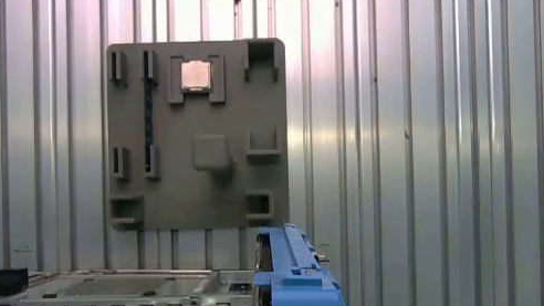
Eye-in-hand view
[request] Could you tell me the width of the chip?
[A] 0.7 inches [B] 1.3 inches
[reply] B
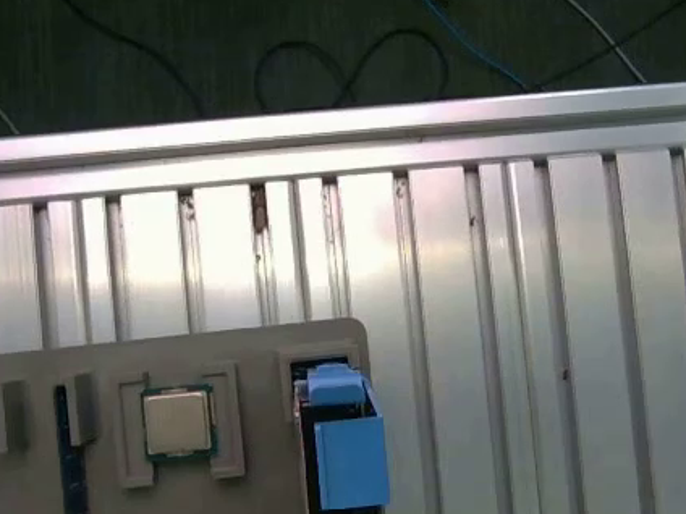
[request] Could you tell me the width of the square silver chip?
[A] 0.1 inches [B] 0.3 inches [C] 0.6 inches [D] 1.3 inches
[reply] D
